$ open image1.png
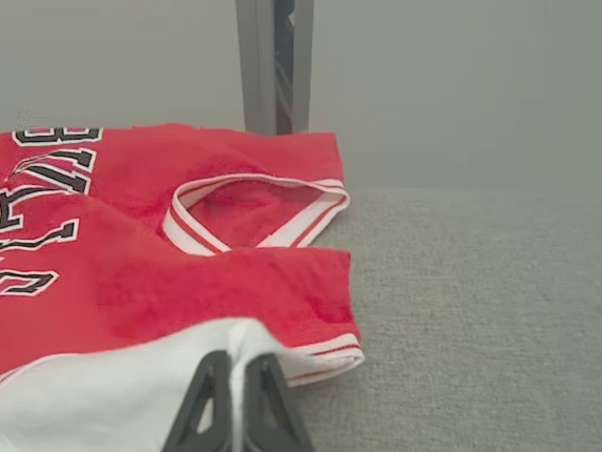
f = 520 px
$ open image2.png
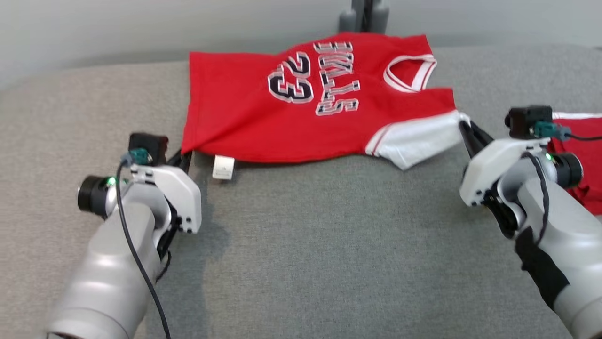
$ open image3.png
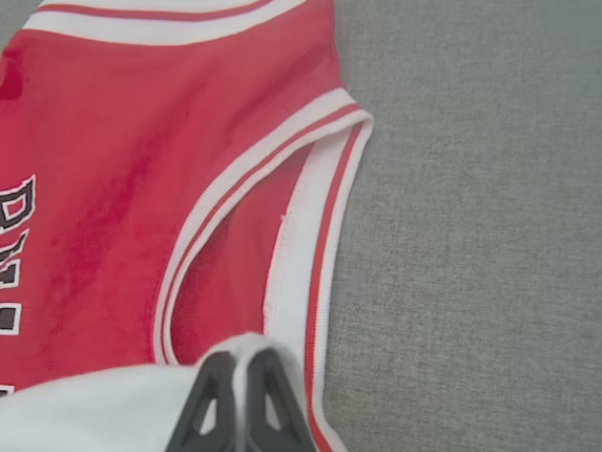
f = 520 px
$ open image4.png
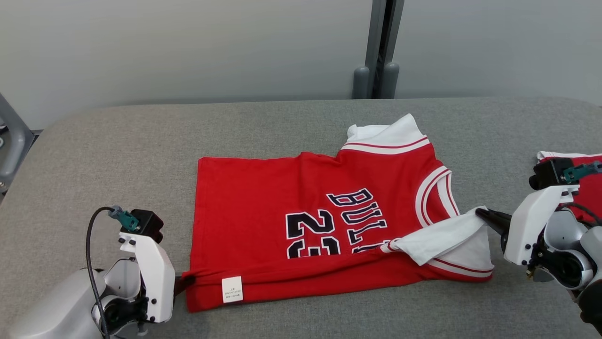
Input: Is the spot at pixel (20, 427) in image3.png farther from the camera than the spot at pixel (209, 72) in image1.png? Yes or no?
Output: no
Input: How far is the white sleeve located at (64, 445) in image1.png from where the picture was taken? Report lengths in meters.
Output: 0.131 m
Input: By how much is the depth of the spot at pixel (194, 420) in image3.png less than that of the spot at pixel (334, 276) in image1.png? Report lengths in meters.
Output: 0.122 m
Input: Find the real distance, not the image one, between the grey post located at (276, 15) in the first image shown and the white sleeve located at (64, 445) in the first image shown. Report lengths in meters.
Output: 0.471 m
